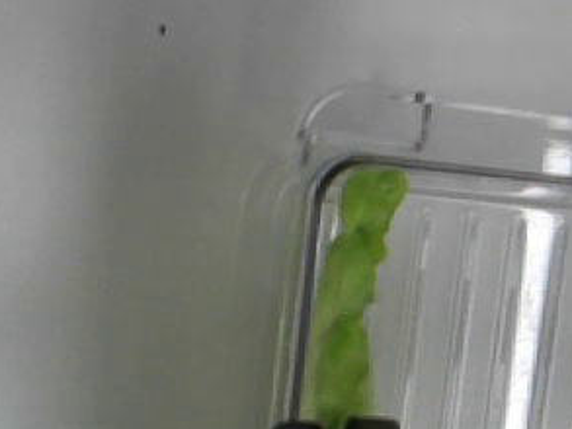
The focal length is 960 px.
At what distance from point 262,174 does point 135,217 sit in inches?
1.08

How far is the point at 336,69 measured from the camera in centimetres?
20.3

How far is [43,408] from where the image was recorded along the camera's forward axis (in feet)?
0.644

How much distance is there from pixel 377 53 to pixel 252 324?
6.4 centimetres

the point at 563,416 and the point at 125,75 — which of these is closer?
the point at 125,75

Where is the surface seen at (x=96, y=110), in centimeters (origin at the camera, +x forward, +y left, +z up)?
(19.3, 3.7, 2.1)

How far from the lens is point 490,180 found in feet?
0.700

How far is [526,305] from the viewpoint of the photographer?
219 millimetres

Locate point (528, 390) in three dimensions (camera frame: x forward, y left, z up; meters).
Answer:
(0.221, -0.056, -0.041)

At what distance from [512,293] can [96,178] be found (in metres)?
0.096

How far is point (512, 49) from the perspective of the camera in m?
0.212

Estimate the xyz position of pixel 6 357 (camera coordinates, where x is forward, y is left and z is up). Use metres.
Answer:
(0.194, 0.055, -0.029)

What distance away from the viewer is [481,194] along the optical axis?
0.213 metres

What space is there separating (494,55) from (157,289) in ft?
0.292

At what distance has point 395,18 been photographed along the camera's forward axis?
20.5cm

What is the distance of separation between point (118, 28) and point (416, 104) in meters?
0.064

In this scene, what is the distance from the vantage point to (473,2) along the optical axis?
20.9cm

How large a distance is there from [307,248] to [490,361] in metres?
0.052

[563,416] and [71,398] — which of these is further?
[563,416]

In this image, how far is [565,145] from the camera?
21.7cm
